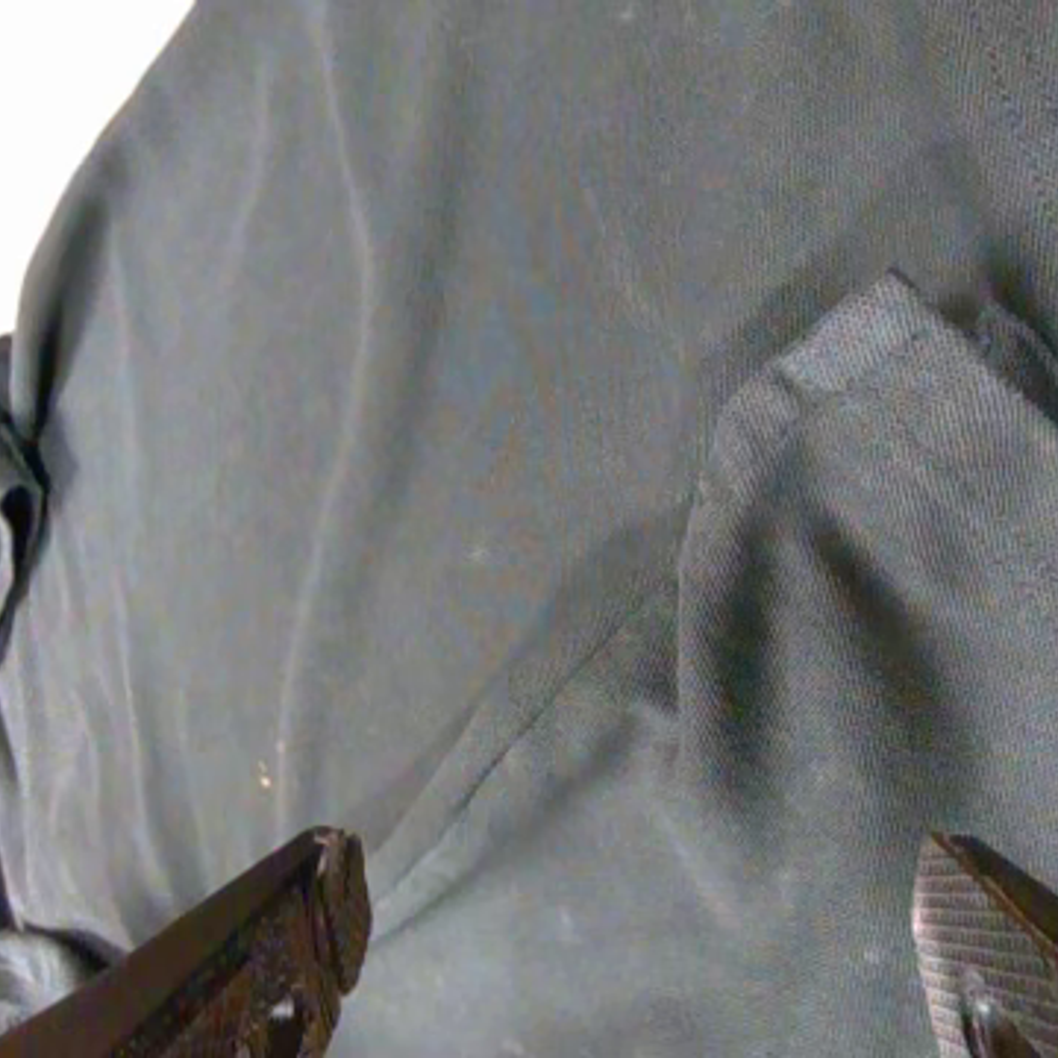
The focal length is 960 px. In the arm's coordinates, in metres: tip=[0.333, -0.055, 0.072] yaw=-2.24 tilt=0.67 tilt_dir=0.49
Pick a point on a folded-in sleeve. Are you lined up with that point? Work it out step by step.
Folded-in sleeve: at (886, 354)
Where the gripper would land if it went straight down: (930, 664)
Offset right in the image ≈ -0.011 m
Offset up in the image ≈ 0.051 m
Image right, in the arm's axes = (cos(yaw), sin(yaw)) = (cos(-2.24), sin(-2.24)) = (-0.620, -0.784)
Image up, in the arm's axes = (-sin(yaw), cos(yaw)) = (0.784, -0.620)
Move = offset right × image right + offset up × image up = -0.011 × (-0.620, -0.784) + 0.051 × (0.784, -0.620) = (0.047, -0.023) m
New position = tip + move = (0.333, -0.055) + (0.047, -0.023) = (0.380, -0.078) m
Distance to move = √(0.047² + (-0.023)²) = 0.052 m
Lined up (within 0.02 m)? 0.052 ≥ 0.02, so no
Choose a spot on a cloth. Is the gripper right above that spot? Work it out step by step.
Cloth: at (595, 442)
Where the gripper would land if it went straight down: (930, 664)
Offset right in the image ≈ -0.073 m
Offset up in the image ≈ 0.033 m
Image right, in the arm's axes = (cos(yaw), sin(yaw)) = (cos(-2.24), sin(-2.24)) = (-0.620, -0.784)
Image up, in the arm's axes = (-sin(yaw), cos(yaw)) = (0.784, -0.620)
Move = offset right × image right + offset up × image up = -0.073 × (-0.620, -0.784) + 0.033 × (0.784, -0.620) = (0.071, 0.037) m
New position = tip + move = (0.333, -0.055) + (0.071, 0.037) = (0.404, -0.018) m
Distance to move = √(0.071² + 0.037²) = 0.080 m
Lined up (within 0.02 m)? 0.080 ≥ 0.02, so no
